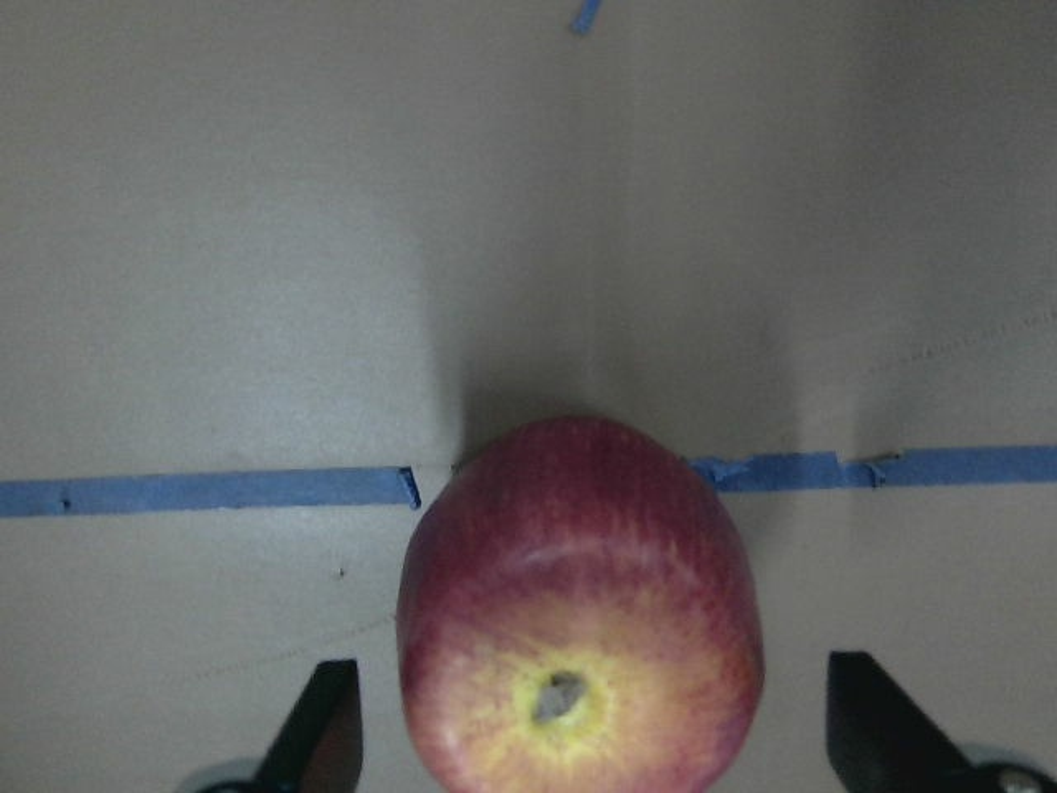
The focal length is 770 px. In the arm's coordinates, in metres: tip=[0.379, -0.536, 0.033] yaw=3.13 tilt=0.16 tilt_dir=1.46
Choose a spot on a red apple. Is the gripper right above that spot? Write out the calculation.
Red apple: pixel (582, 648)
Spot straight below the gripper: (588, 673)
Gap right in the image ≈ -0.002 m
Gap up in the image ≈ 0.023 m
Image right, in the arm's axes = (cos(yaw), sin(yaw)) = (cos(3.13), sin(3.13)) = (-1.000, 0.012)
Image up, in the arm's axes = (-sin(yaw), cos(yaw)) = (-0.012, -1.000)
Move = gap right × image right + gap up × image up = -0.002 × (-1.000, 0.012) + 0.023 × (-0.012, -1.000) = (0.002, -0.023) m
New position = tip + move = (0.379, -0.536) + (0.002, -0.023) = (0.381, -0.559) m
Distance to move = √(0.002² + (-0.023)²) = 0.023 m
Lined up (within 0.02 m)? 0.023 ≥ 0.02, so no
